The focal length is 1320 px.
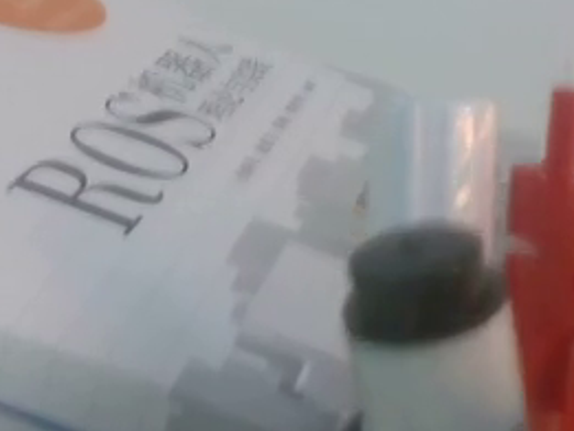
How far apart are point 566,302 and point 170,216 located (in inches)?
5.91

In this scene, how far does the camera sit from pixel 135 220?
0.280m

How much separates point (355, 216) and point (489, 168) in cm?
16.6

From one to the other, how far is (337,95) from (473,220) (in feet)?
0.782

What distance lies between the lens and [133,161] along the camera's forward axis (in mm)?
302

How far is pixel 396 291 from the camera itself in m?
0.120

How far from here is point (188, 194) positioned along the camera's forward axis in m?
0.296

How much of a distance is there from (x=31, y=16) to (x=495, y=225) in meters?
0.238

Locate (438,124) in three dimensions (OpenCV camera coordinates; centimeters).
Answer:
(1.6, -1.0, 14.3)

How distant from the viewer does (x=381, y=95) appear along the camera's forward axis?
1.273ft

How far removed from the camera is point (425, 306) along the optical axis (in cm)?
11.9

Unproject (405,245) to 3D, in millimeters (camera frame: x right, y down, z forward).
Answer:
(11, 3, 124)

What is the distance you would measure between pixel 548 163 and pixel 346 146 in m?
0.199

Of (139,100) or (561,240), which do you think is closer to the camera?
(561,240)

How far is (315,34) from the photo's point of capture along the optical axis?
1.533 feet

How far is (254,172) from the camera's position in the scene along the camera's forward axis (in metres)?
0.316

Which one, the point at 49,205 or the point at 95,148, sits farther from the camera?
the point at 95,148

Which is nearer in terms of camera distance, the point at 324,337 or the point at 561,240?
the point at 561,240

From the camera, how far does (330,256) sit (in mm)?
290

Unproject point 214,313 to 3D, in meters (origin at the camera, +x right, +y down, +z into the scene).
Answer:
(-0.014, 0.019, 0.258)

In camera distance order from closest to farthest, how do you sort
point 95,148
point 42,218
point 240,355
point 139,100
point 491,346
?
1. point 491,346
2. point 240,355
3. point 42,218
4. point 95,148
5. point 139,100

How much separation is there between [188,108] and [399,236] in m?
0.217

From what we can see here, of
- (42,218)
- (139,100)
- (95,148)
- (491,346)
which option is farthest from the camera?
(139,100)
